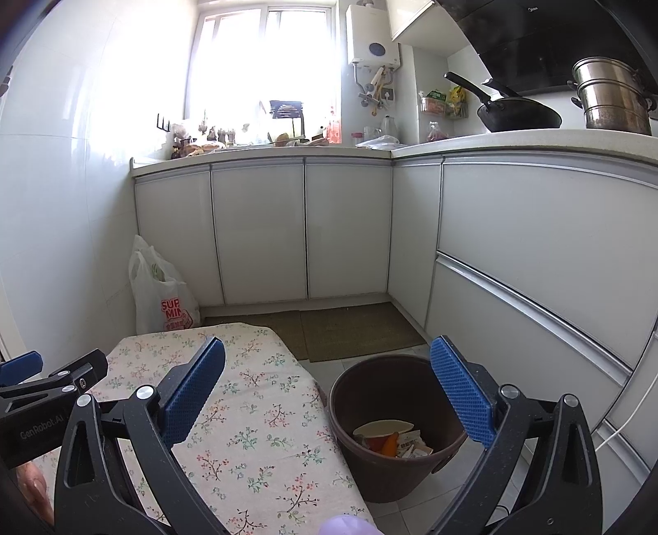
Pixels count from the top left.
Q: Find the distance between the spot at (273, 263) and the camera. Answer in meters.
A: 1.117
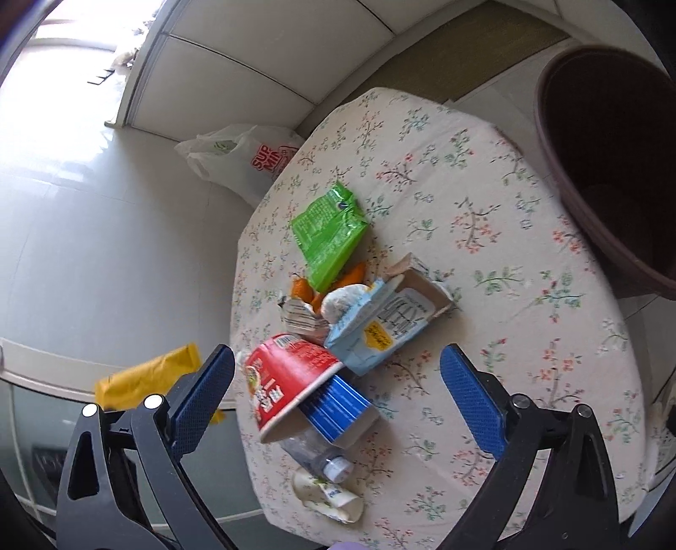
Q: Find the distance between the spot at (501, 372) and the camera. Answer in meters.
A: 0.167
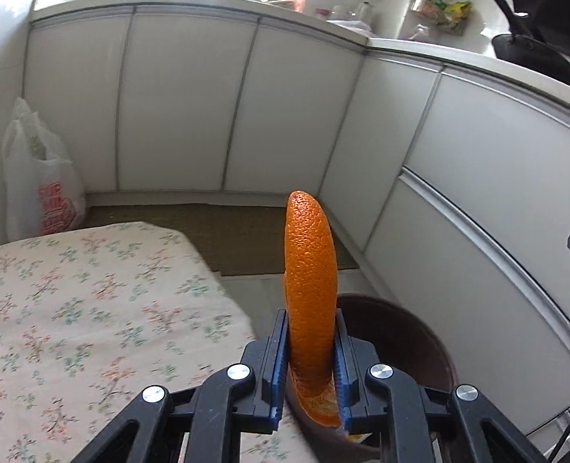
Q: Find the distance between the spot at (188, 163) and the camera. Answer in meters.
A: 0.924
